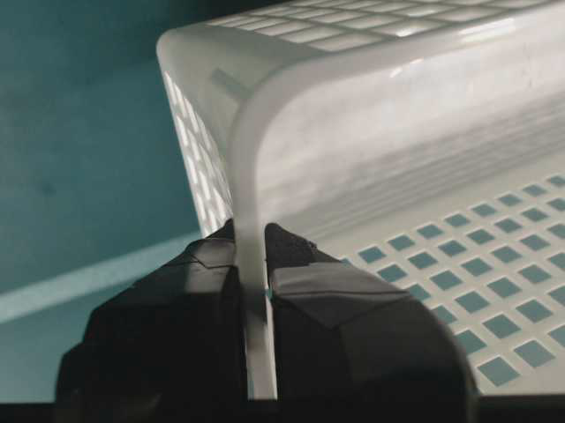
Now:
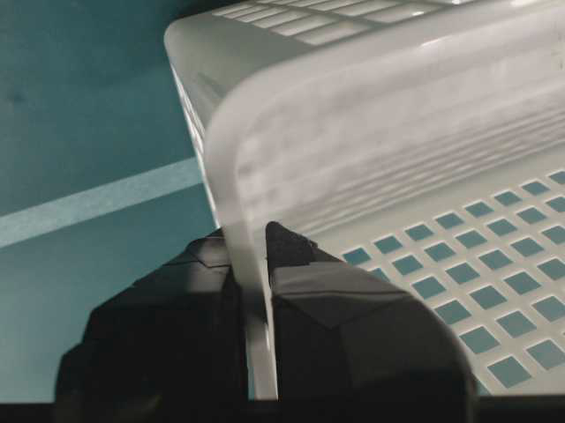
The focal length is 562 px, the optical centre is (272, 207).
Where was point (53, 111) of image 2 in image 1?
[77, 198]
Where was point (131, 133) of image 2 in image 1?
[142, 215]
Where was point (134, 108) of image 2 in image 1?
[146, 195]
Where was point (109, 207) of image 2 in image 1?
[118, 278]
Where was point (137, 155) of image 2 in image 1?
[145, 234]
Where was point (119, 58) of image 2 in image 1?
[136, 154]
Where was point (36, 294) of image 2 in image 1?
[49, 356]
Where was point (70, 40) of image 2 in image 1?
[95, 141]
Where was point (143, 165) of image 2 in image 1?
[150, 242]
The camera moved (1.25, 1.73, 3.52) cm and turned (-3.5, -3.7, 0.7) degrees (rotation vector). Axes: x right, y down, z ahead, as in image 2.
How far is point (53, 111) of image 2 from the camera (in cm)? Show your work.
In image 1: (77, 198)
Lens distortion: small
Without the rotation = (77, 198) rotated by (3.5, 3.7, -0.7) degrees = (116, 166)
Parallax in x = 116 − 53 = 63 px
Pixels from centre = 116 − 272 = -156 px
Depth = (focal length × move right − pixels from centre × move ahead) ÷ parallax = (562 × 1.25 − (-156) × 3.52) ÷ 63 = (702.5 − (-549.12)) ÷ 63 = 1251.62 ÷ 63 = 19.9 cm
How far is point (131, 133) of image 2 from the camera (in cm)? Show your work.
In image 1: (142, 215)
Lens distortion: small
Without the rotation = (142, 215) rotated by (3.5, 3.7, -0.7) degrees = (180, 182)
Parallax in x = 180 − 131 = 49 px
Pixels from centre = 180 − 272 = -92 px
Depth = (focal length × move right − pixels from centre × move ahead) ÷ parallax = (562 × 1.25 − (-92) × 3.52) ÷ 49 = (702.5 − (-323.84)) ÷ 49 = 1026.34 ÷ 49 = 20.9 cm
